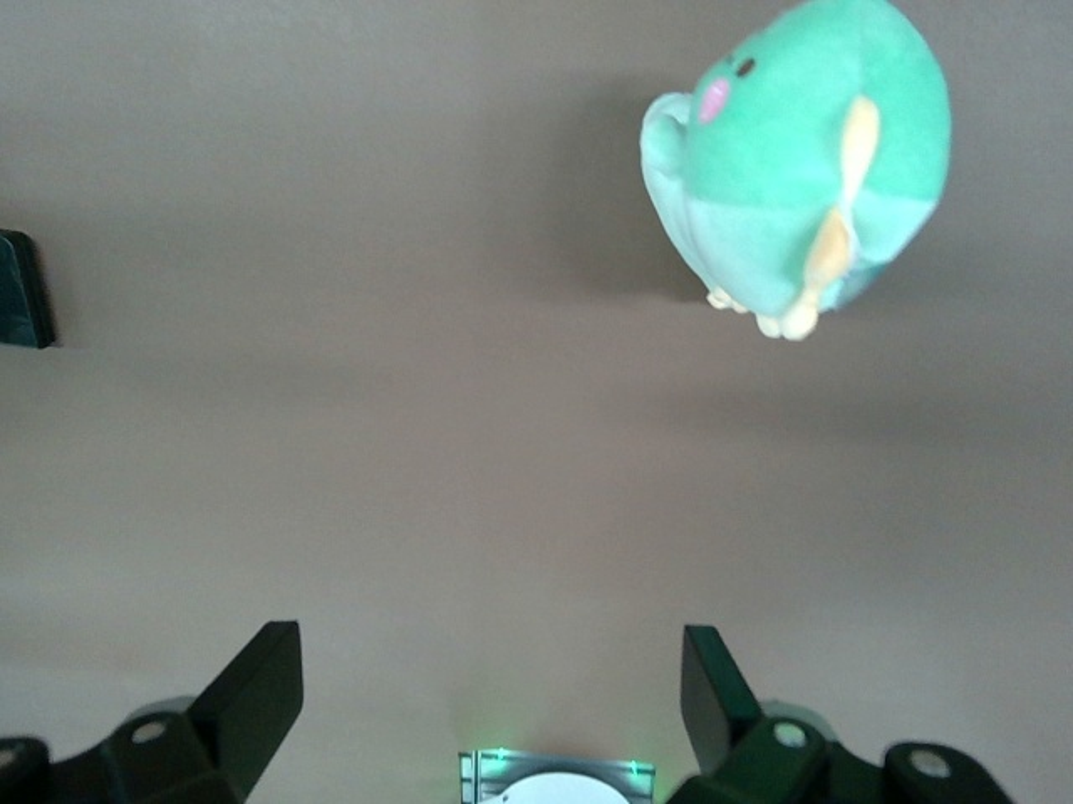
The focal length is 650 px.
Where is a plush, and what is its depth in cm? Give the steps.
Pixel: (795, 175)
Edges: (734, 48), (882, 268)
Apparent span = sqrt((882 - 734)**2 + (268 - 48)**2) = 265 px
Real span ~ 10.5 cm
Distance from the camera = focal length * real span / apparent span = 650 * 10.5 / 265 = 25.8 cm
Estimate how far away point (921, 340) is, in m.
0.44
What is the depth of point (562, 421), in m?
0.48
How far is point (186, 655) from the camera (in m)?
0.62
